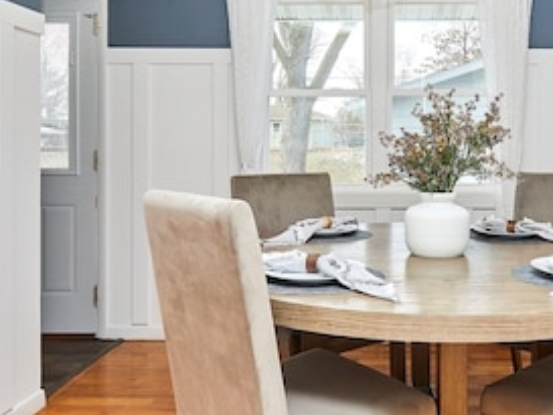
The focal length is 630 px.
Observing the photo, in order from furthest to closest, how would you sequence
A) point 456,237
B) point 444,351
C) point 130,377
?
point 130,377 → point 456,237 → point 444,351

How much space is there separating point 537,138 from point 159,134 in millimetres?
2154

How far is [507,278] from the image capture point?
1.61 metres

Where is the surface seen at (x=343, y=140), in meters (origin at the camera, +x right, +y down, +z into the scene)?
(0.40, -0.40, 3.64)

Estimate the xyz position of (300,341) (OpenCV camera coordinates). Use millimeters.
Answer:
(106, 501, 2500)

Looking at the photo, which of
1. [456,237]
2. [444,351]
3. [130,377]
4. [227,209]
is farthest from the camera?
[130,377]

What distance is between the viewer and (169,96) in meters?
3.65

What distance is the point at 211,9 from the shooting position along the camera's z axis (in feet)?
11.8

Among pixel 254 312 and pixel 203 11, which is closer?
pixel 254 312

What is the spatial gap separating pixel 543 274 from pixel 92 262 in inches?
110

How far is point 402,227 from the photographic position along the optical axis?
251 cm

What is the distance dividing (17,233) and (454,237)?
1.76 meters

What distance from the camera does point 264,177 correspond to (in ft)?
9.14

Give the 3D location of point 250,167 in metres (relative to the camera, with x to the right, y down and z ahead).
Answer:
(-0.13, -0.23, 3.52)

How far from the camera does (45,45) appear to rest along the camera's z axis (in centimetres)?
374

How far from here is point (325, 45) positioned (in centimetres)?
359

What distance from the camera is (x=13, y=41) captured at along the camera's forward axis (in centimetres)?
255

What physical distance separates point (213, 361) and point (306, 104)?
2.40 meters

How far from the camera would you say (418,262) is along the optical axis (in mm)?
1849

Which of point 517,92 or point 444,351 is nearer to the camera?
point 444,351

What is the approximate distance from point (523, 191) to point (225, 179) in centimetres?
169

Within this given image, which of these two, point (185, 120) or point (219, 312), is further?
point (185, 120)

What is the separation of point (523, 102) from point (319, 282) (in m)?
2.27
